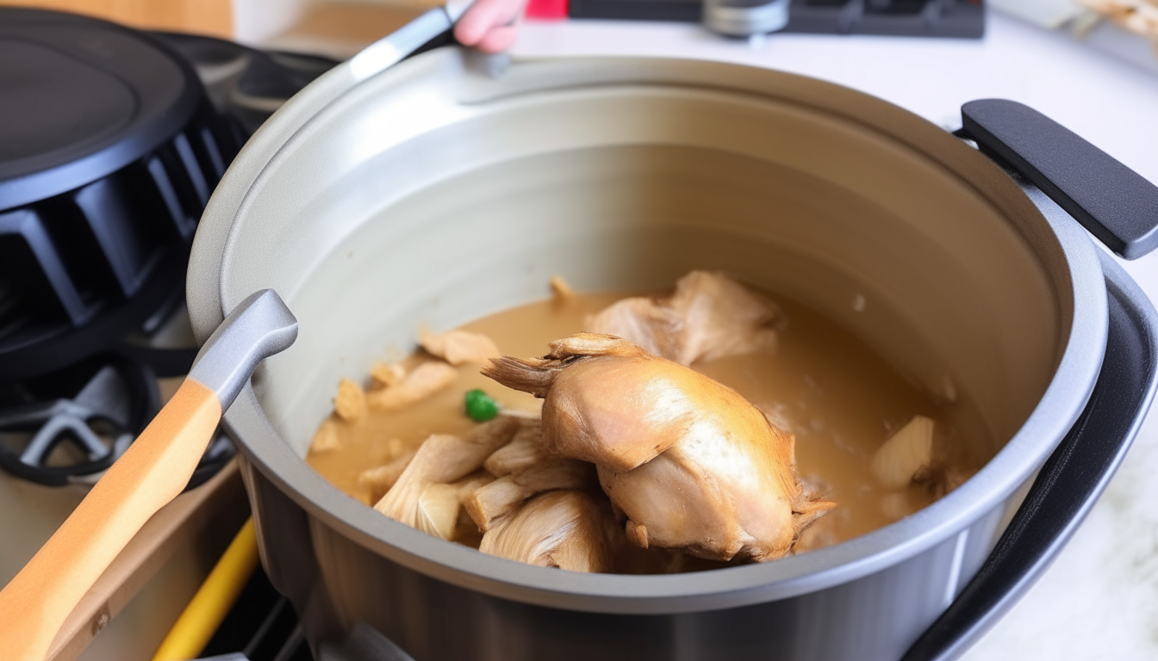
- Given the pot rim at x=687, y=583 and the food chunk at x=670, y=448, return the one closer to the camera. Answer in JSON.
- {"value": "pot rim"}
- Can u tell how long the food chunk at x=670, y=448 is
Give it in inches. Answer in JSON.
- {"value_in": 4.2}
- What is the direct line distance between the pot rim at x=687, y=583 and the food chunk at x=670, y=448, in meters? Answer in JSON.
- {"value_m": 0.065}
